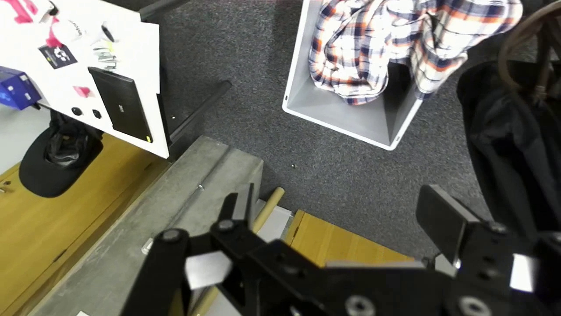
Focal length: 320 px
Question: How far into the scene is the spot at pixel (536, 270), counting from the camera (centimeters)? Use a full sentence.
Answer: The spot at pixel (536, 270) has a depth from the camera of 11.6 cm.

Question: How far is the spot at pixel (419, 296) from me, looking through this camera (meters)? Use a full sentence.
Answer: From the viewpoint of this photo, the spot at pixel (419, 296) is 0.088 m away.

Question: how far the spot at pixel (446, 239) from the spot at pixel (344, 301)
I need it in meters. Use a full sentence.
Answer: A straight line from the spot at pixel (446, 239) to the spot at pixel (344, 301) would be 0.086 m long.

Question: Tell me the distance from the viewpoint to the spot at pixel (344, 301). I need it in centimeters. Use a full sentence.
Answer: The spot at pixel (344, 301) appears at a camera distance of 7.5 cm.

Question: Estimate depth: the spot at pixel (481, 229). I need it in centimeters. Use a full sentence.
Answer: Seen from the camera, the spot at pixel (481, 229) lies at a depth of 12.1 cm.

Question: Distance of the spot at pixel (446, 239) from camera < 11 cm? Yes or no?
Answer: No.

